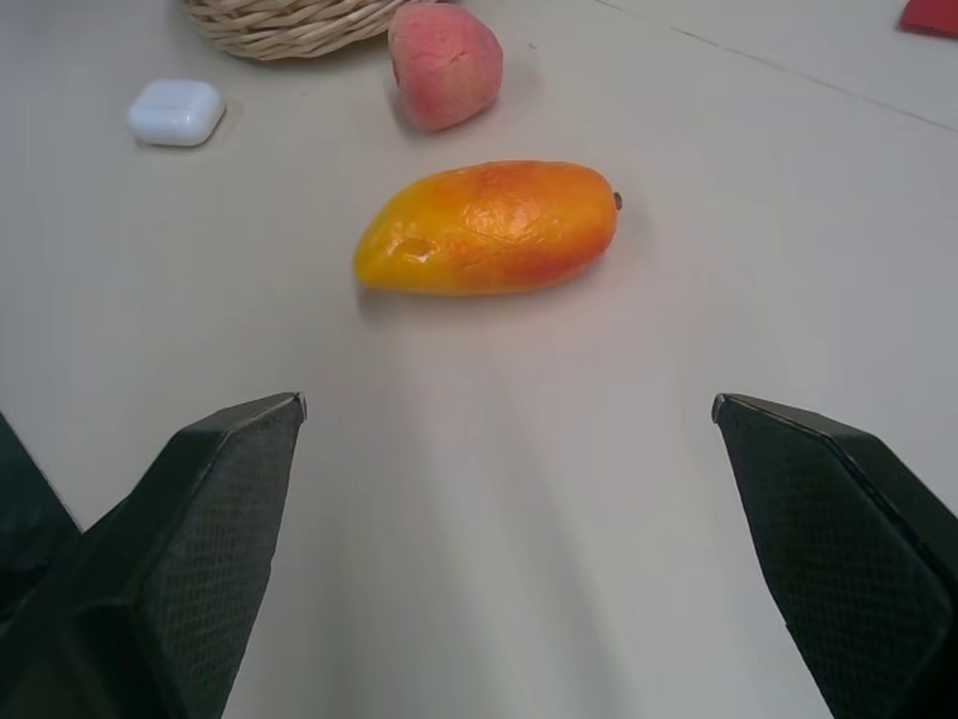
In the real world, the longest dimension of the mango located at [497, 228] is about 99 millimeters.
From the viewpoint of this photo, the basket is 342 millimeters away.
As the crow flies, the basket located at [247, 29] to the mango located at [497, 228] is 230 millimeters.
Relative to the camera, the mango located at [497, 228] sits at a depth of 229 millimeters.
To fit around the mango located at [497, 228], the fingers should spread 54 millimeters.
